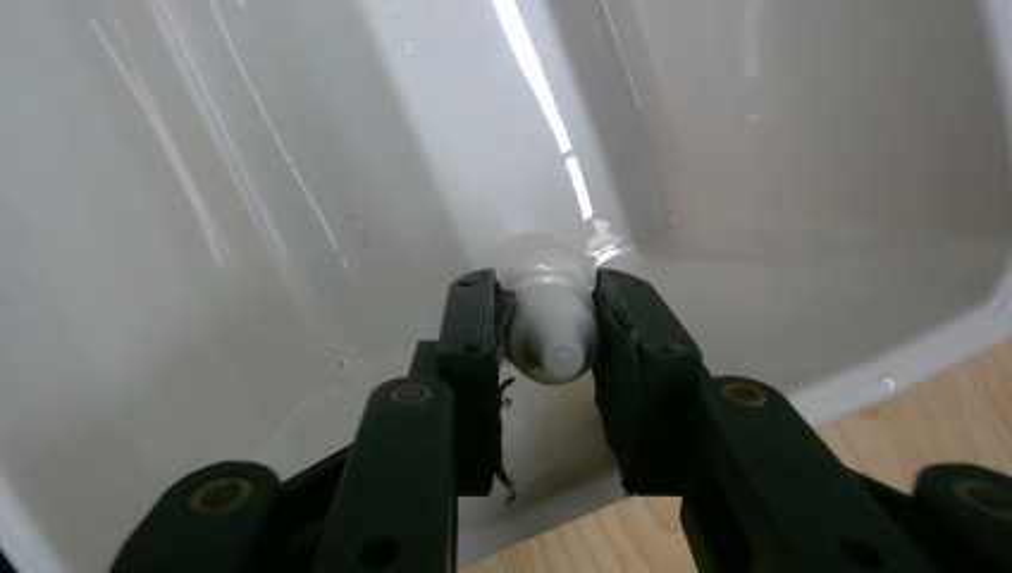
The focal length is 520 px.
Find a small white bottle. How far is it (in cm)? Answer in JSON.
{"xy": [545, 270], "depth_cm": 11.1}
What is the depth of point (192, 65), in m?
0.188
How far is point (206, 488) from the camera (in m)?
0.058
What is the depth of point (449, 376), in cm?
7.8
